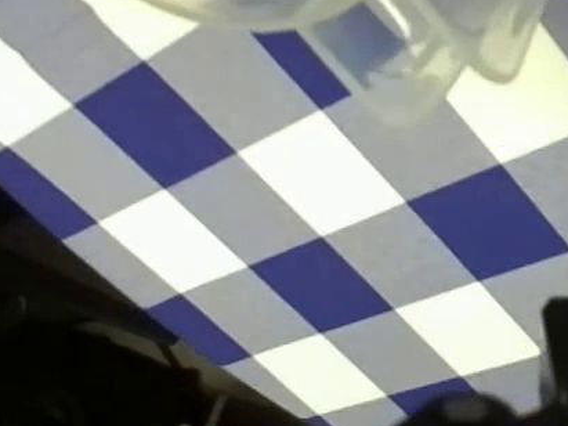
Query: Let me know the depth of the spot at pixel (35,104). (in meters)
Result: 0.377
Query: how far away is the spot at pixel (487,125) from the camera in this shot
(in meters)
Result: 0.305
Query: What's the depth to the spot at pixel (311,100)? (in meters)
Result: 0.326
Query: What's the depth to the spot at pixel (263,2)? (in meters)
Result: 0.198
Query: Between the spot at pixel (487,125) and the spot at pixel (246,132), what's the distance? (in meters)
Result: 0.085
Query: please estimate depth for the spot at pixel (172,147)
(in meters)
Result: 0.368
Query: How far is the spot at pixel (246,132) from where the picture was taken? (in meters)
Result: 0.348
Query: Check whether the distance from the camera to the spot at pixel (453,263) exceeds 0.5 metres. (Y/N)
Result: N.
